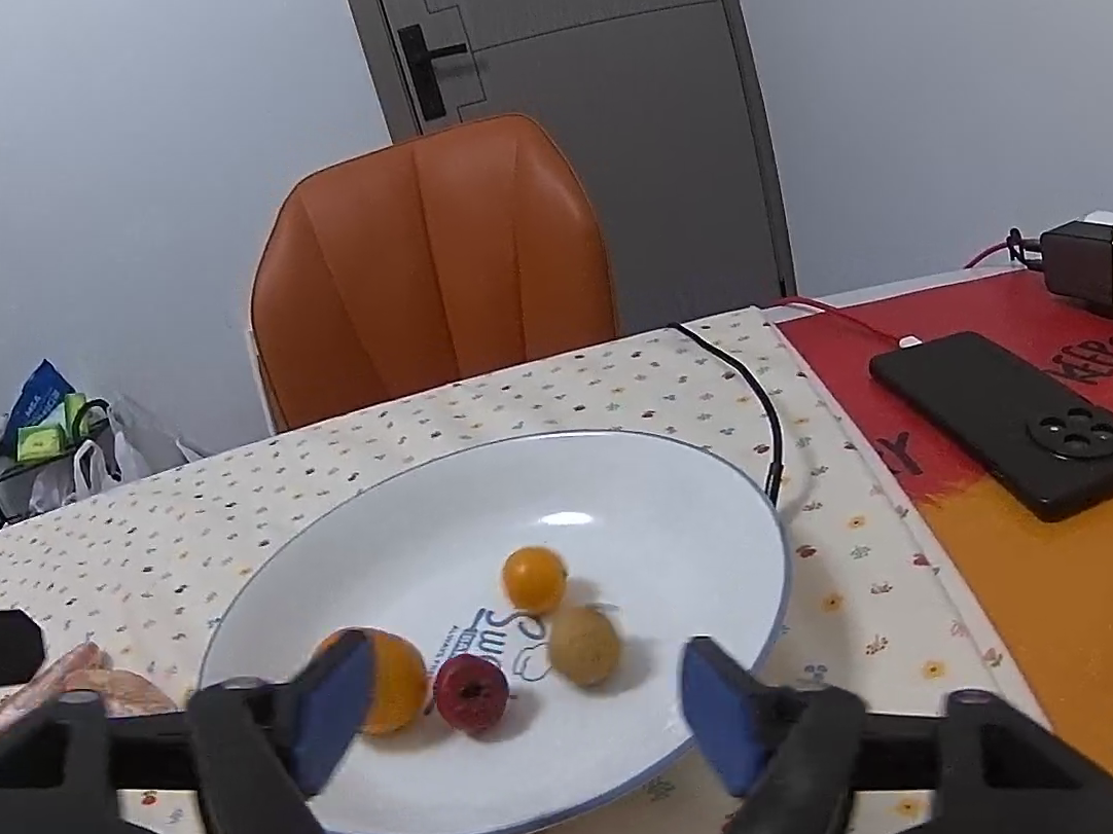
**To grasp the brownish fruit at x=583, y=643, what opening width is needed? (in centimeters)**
around 2.4 cm

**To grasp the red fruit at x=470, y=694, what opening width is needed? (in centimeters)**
around 2.5 cm

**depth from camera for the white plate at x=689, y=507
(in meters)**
around 0.282 m

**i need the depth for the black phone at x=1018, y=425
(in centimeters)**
around 29.4 cm

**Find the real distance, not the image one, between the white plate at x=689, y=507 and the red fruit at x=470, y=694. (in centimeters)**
around 10.7 cm

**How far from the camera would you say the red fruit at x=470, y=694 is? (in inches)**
around 9.3 in

